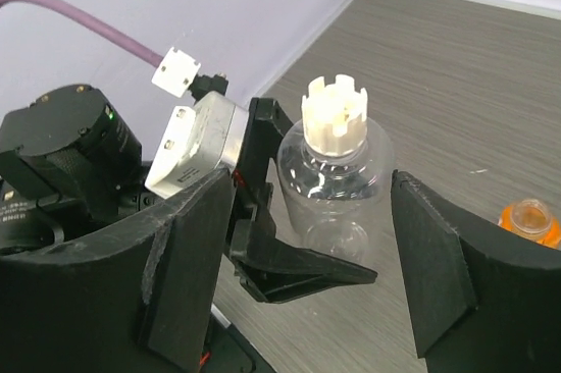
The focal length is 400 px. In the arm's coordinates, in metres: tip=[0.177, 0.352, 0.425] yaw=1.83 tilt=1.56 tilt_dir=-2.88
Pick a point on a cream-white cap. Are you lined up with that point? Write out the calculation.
Cream-white cap: at (333, 108)
Going straight down, the gripper lands at: (432, 366)
Offset right in the image ≈ 0.008 m (as if seen from straight overhead; perspective puts the point's pixel left of the landing spot)
Offset up in the image ≈ 0.043 m
Image right, in the arm's axes = (cos(yaw), sin(yaw)) = (cos(1.83), sin(1.83)) = (-0.256, 0.967)
Image up, in the arm's axes = (-sin(yaw), cos(yaw)) = (-0.967, -0.256)
Move = offset right × image right + offset up × image up = 0.008 × (-0.256, 0.967) + 0.043 × (-0.967, -0.256) = (-0.044, -0.003) m
Goal = tip + move = (0.177, 0.352) + (-0.044, -0.003) = (0.133, 0.349) m
Distance to move = √((-0.044)² + (-0.003)²) = 0.044 m
Lined up (within 0.02 m)? 0.044 ≥ 0.02, so no
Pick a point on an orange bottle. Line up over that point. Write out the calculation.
Orange bottle: at (528, 217)
Going straight down, the gripper lands at: (432, 366)
Offset right in the image ≈ 0.129 m
Offset up in the image ≈ 0.113 m
Image right, in the arm's axes = (cos(yaw), sin(yaw)) = (cos(1.83), sin(1.83)) = (-0.256, 0.967)
Image up, in the arm's axes = (-sin(yaw), cos(yaw)) = (-0.967, -0.256)
Move = offset right × image right + offset up × image up = 0.129 × (-0.256, 0.967) + 0.113 × (-0.967, -0.256) = (-0.142, 0.096) m
Goal = tip + move = (0.177, 0.352) + (-0.142, 0.096) = (0.035, 0.448) m
Distance to move = √((-0.142)² + 0.096²) = 0.171 m
Lined up before the move (within 0.02 m)? 0.171 ≥ 0.02, so no
